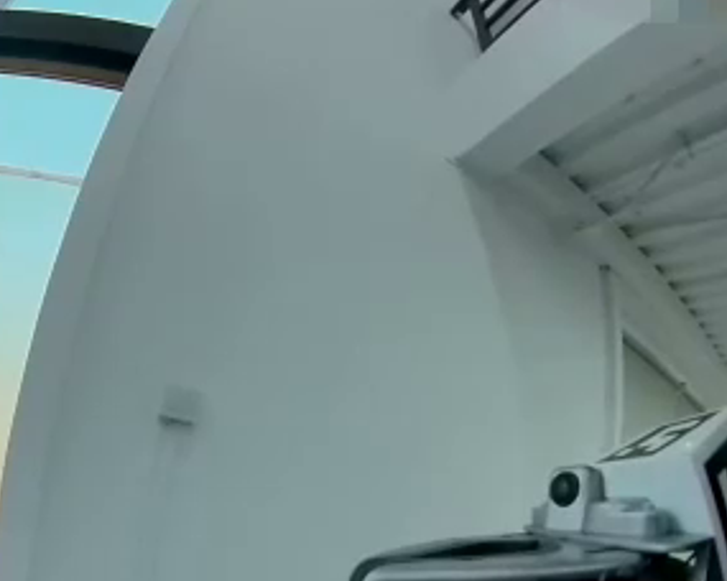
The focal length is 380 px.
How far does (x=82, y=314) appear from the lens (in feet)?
2.50

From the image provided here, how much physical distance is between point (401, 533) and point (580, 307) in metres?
1.39

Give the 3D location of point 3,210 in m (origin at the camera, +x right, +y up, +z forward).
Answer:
(-1.207, 0.394, 1.036)

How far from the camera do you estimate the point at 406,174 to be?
149.2 centimetres

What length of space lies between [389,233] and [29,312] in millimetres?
1205

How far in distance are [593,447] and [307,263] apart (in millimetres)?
1478

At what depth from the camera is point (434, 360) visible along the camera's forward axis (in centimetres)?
124.5

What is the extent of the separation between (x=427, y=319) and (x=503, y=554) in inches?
44.90

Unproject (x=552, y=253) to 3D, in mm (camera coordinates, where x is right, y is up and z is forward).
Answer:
(858, 196, 1845)

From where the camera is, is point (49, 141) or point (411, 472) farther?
point (49, 141)

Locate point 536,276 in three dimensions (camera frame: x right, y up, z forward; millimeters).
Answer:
(732, 83, 1711)

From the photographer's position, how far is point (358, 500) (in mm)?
944

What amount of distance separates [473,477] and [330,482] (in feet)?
1.74

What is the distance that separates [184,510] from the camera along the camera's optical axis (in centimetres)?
70.8

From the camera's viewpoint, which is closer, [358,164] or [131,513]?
[131,513]

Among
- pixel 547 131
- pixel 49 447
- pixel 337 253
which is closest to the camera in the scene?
pixel 49 447

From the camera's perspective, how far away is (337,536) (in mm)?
876

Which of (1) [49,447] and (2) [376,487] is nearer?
(1) [49,447]

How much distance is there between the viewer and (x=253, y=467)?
833mm

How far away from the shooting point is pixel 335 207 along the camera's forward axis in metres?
1.26

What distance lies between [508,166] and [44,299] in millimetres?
1716

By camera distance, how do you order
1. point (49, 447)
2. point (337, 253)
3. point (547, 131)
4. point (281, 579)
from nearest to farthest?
1. point (49, 447)
2. point (281, 579)
3. point (337, 253)
4. point (547, 131)

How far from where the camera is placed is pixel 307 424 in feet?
3.11
